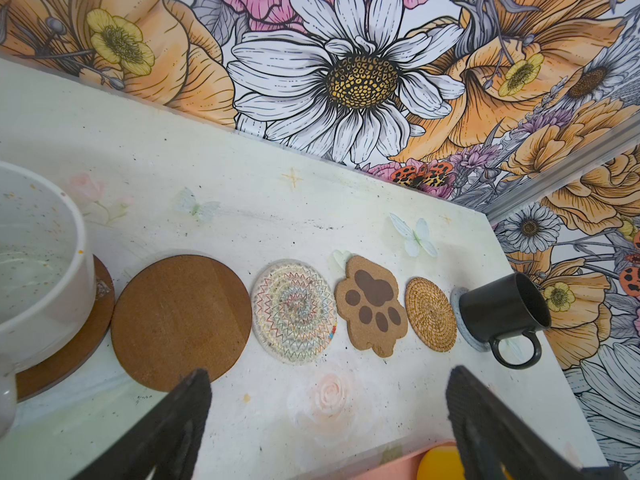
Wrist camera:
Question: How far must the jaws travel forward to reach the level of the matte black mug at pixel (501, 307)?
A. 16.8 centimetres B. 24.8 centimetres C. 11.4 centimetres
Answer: B.

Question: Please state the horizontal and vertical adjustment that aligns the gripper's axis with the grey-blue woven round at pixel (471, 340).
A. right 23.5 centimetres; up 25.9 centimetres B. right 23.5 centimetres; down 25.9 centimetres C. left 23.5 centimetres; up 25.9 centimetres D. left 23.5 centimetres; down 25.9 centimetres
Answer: B.

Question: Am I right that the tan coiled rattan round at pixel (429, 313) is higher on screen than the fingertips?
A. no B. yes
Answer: B.

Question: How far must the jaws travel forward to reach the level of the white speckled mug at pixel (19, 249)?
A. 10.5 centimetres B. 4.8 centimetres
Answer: A.

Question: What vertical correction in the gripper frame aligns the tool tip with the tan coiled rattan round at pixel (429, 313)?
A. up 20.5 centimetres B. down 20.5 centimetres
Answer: B.

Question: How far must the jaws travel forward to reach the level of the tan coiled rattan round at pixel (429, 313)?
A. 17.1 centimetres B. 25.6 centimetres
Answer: B.

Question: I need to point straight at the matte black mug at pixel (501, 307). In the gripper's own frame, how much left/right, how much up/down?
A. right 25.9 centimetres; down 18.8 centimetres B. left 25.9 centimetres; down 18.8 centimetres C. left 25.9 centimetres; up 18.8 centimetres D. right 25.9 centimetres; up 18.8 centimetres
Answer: A.

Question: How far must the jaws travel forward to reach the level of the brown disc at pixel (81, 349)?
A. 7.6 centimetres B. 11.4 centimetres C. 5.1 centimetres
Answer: A.

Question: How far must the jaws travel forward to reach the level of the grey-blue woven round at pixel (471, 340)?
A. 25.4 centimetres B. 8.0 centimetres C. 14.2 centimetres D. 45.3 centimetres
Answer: A.

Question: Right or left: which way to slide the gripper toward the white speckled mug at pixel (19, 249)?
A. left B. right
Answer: A.

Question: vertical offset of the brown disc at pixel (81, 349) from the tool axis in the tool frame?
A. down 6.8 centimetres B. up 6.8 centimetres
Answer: A.

